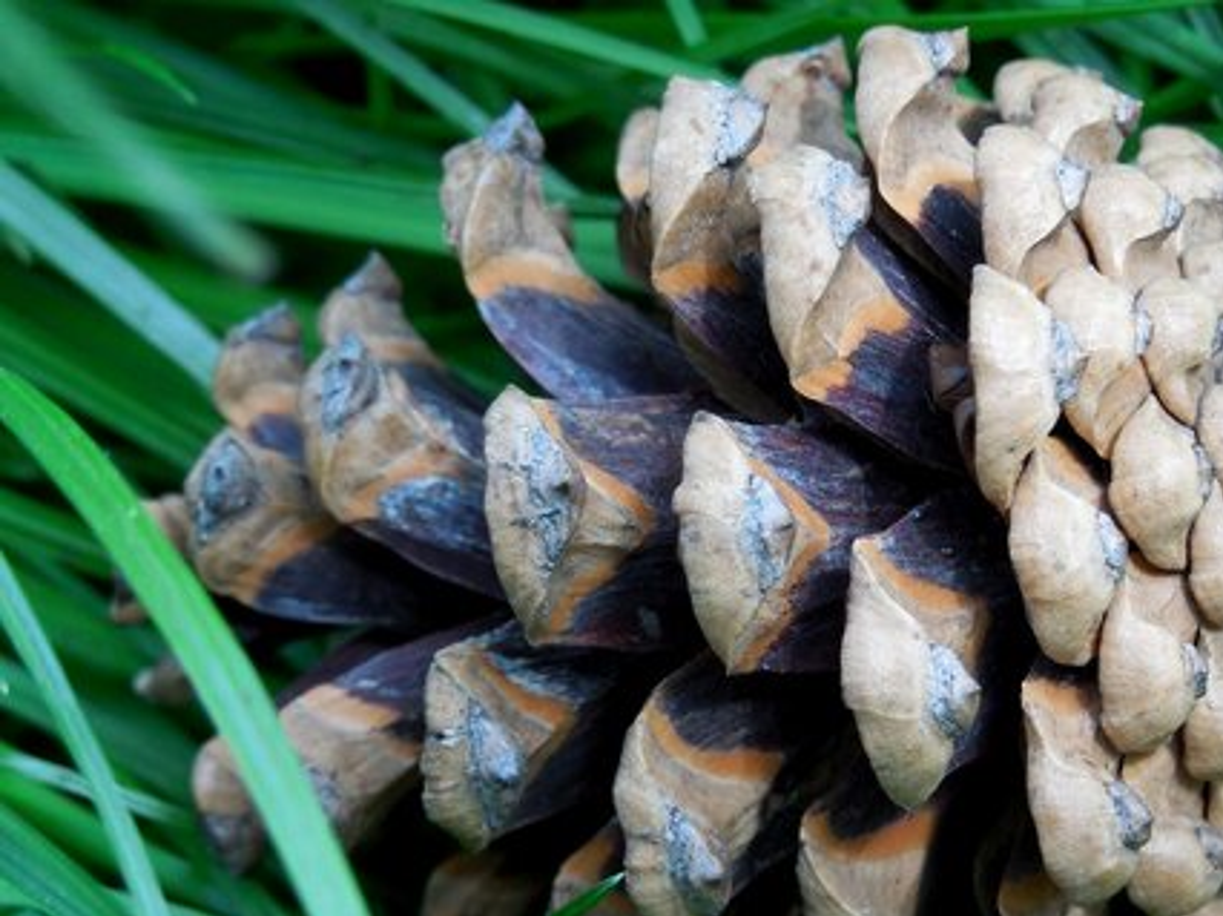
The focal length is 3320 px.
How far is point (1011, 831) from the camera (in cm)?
21.8
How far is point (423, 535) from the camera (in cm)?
22.0
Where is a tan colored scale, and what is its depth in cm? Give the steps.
Position in the image: (1078, 791)
Opposite edges: (1049, 670), (1103, 900)
Apparent span = √((1103 − 1049)² + (900 − 670)²) = 236 px
Actual span ≈ 1.5 cm
Depth = focal length × actual span / apparent span = 3320 × 1.5 / 236 = 21.1 cm
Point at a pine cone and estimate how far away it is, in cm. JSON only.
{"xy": [836, 555], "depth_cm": 20.8}
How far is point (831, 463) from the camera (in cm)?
21.2
